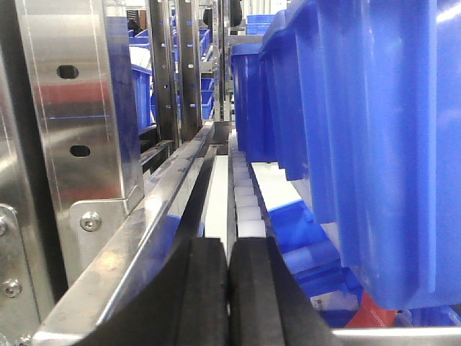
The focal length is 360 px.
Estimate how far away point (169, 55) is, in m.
0.969
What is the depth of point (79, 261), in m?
0.267
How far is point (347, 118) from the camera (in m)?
0.198
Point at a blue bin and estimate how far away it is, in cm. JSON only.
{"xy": [253, 114], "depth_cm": 51.5}
